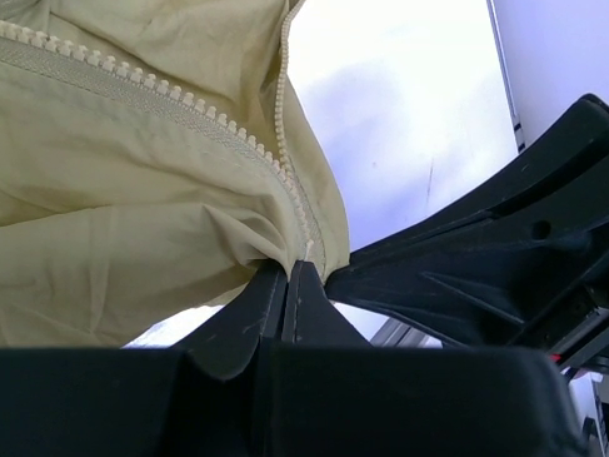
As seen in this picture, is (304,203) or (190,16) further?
(190,16)

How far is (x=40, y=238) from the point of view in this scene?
0.538ft

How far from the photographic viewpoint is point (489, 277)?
0.624 feet

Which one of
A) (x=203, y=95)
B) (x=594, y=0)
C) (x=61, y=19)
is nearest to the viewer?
(x=61, y=19)

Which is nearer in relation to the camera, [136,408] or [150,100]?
[136,408]

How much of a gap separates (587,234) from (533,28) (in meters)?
0.552

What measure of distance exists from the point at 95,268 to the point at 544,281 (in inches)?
6.41

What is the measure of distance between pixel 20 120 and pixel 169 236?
0.234 feet

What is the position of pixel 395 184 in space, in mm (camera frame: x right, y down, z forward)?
(77, -37, 413)

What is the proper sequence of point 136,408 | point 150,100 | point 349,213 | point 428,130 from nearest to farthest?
point 136,408 < point 150,100 < point 349,213 < point 428,130

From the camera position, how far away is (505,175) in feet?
0.626

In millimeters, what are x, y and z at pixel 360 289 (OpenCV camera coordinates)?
(22, 23, 190)

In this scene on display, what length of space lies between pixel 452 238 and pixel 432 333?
0.045 m

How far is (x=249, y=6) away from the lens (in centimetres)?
26.5

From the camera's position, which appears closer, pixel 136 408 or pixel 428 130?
pixel 136 408

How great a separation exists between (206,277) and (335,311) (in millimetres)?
66

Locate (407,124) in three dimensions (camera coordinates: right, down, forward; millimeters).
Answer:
(90, -91, 428)

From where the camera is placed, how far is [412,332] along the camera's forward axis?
422mm

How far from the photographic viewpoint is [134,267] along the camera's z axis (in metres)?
0.159

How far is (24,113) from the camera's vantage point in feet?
0.555

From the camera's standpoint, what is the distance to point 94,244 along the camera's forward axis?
0.162 metres

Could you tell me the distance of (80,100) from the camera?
6.63 inches

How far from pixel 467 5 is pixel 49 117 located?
1.594ft
